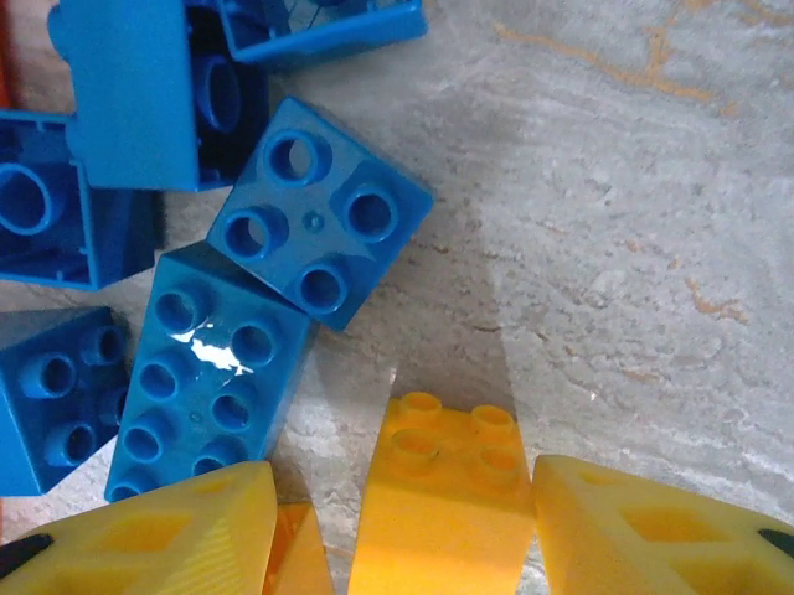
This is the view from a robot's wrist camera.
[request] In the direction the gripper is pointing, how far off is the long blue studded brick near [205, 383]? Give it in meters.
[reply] 0.014 m.
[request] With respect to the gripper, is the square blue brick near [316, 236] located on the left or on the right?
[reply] Left.
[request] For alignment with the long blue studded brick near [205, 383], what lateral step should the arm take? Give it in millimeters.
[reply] Left: 41 mm.
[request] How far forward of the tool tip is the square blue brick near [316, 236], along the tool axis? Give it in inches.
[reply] 0.6 in.
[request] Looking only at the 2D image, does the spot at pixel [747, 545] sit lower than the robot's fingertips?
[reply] Yes.
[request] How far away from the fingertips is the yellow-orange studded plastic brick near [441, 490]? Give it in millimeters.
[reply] 9 mm.
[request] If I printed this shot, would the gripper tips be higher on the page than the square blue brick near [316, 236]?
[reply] No.
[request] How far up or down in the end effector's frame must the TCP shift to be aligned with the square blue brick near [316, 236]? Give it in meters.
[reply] Up: 0.045 m.
